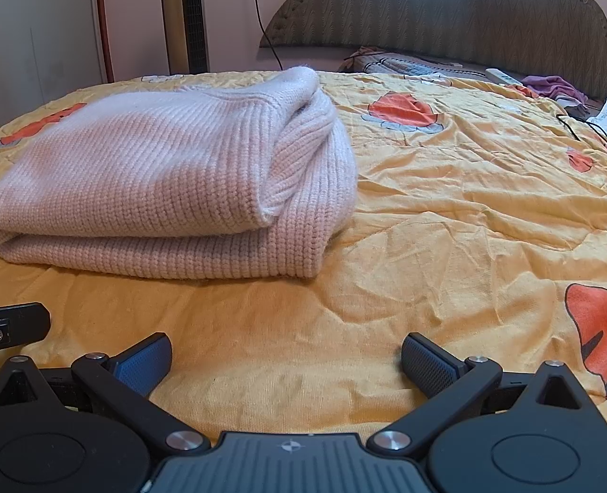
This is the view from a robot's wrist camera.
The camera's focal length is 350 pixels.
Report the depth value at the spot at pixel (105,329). 0.146 meters
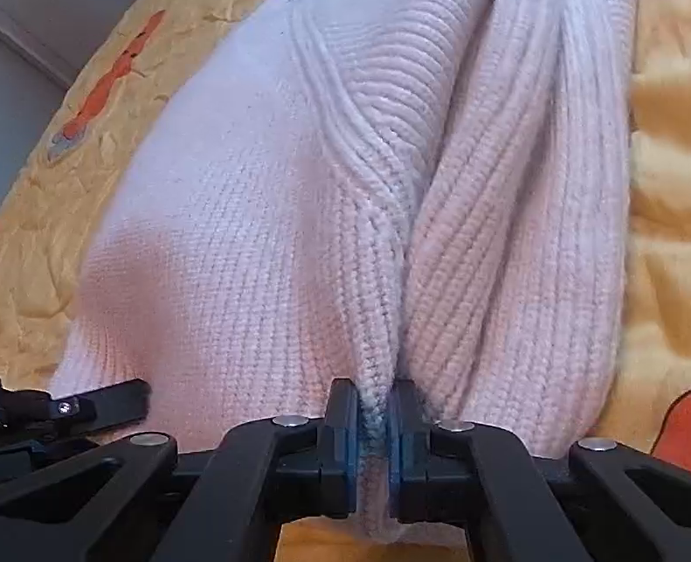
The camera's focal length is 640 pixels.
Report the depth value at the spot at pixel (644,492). 0.074 meters
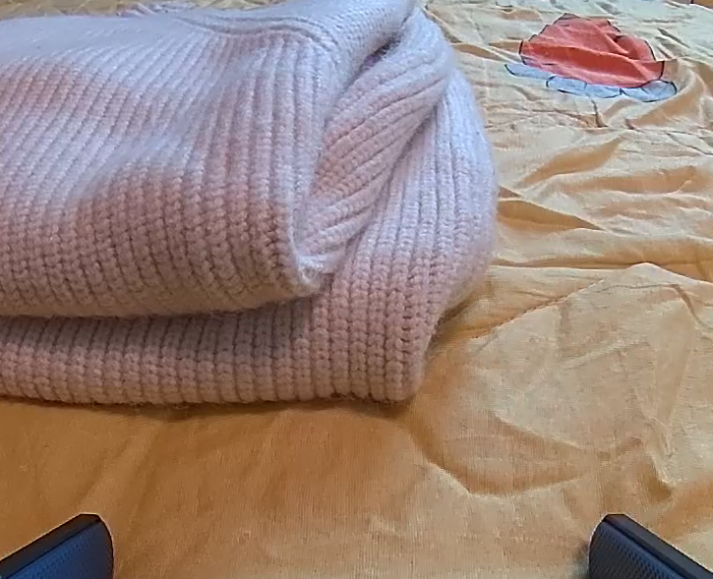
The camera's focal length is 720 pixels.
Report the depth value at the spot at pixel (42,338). 0.169 meters
